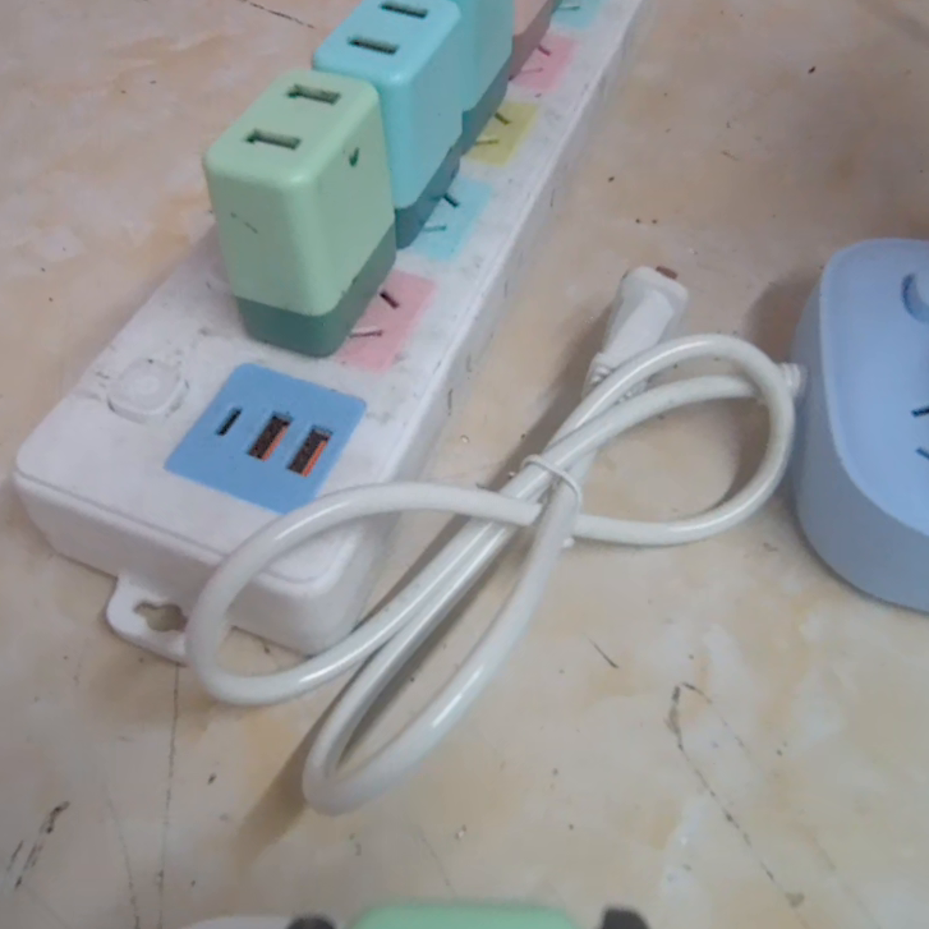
On which side should I place a label so it sits over the blue socket block @ column 277, row 426, left or right? -> left
Gust hitting the blue socket block @ column 277, row 426 on its outward-facing side: would it move left or right in the photo? -> right
